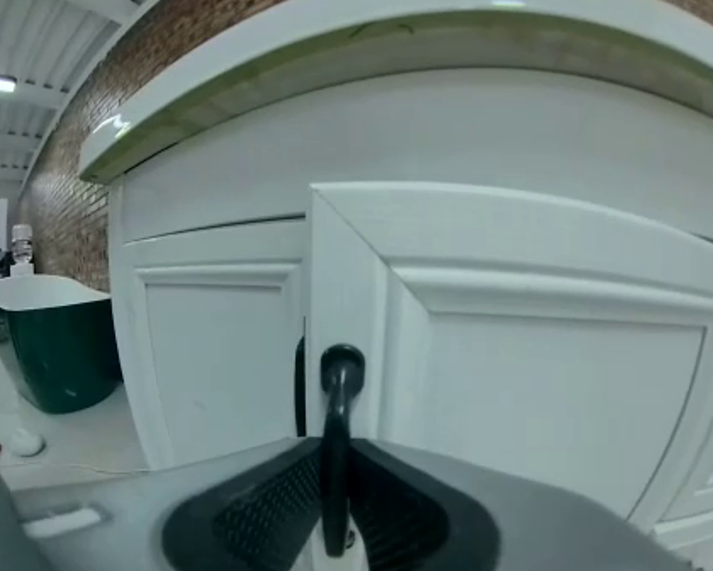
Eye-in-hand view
farther of the point at (309, 146) and the door panel @ (559, 369): The point at (309, 146).
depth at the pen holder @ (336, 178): No pen holder in this image.
the point at (170, 133) range from camera: 0.18 m.
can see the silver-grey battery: No.
